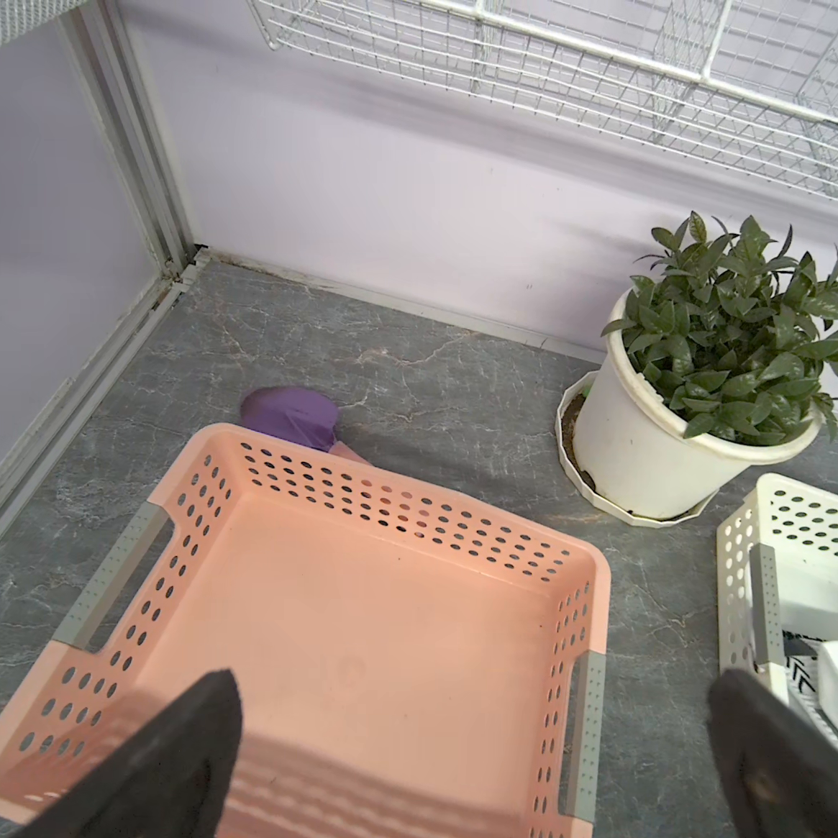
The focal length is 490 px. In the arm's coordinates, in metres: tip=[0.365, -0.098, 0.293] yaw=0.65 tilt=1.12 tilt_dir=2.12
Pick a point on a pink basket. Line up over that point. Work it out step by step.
Pink basket: pixel (403, 618)
Going straight down, the gripper lands at: (385, 776)
Gap right in the image ≈ 0.005 m
Gap up in the image ≈ 0.093 m
Image right, in the arm's axes = (cos(yaw), sin(yaw)) = (cos(0.65), sin(0.65)) = (0.796, 0.605)
Image up, in the arm's axes = (-sin(yaw), cos(yaw)) = (-0.605, 0.796)
Move = gap right × image right + gap up × image up = 0.005 × (0.796, 0.605) + 0.093 × (-0.605, 0.796) = (-0.052, 0.077) m
Goal = tip + move = (0.365, -0.098) + (-0.052, 0.077) = (0.313, -0.021) m
Length of the move = √((-0.052)² + 0.077²) = 0.093 m
Already lined up (within 0.02 m)? 0.093 ≥ 0.02, so no
